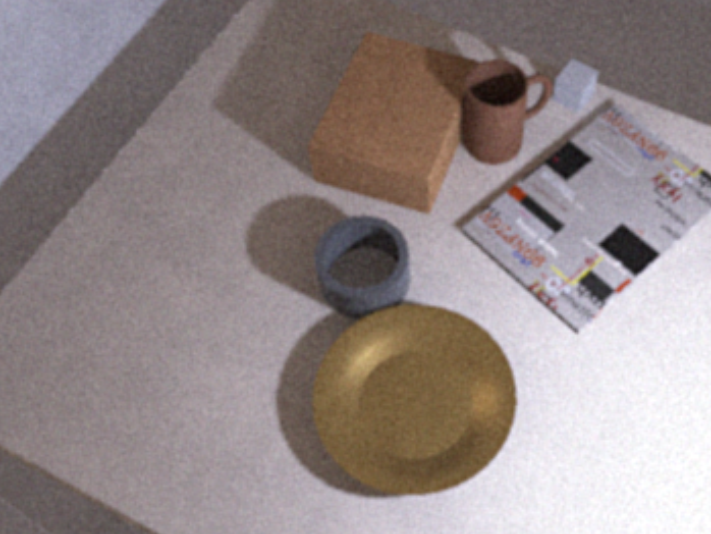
Query: In the actual world, the spot at pixel (x=593, y=49) is how far from the plate at (x=414, y=400)?
Result: Straight line: 1.630 meters.
Query: ok so the block at (x=575, y=86) and the spot at pixel (x=510, y=9), which one is further away from the camera in this shot
Result: The spot at pixel (x=510, y=9), it's more distant.
Query: what is distance between the spot at pixel (x=510, y=9) and the block at (x=575, y=86)
Result: About 1.426 meters.
Query: How far from the mug at (x=500, y=125) is the spot at pixel (x=373, y=94)?
Result: About 0.142 meters.
Query: Camera distance of the spot at pixel (x=461, y=13)?
Result: It's roughly 2.440 meters from the lens.
Query: What's the straight distance from the spot at pixel (x=414, y=308) over to the spot at pixel (x=618, y=284)?
Result: Roughly 0.212 meters in a straight line.
Query: How much more depth does the spot at pixel (x=593, y=49) have than the spot at pixel (x=618, y=284)?
Result: The spot at pixel (x=593, y=49) is farther by 1.360 meters.
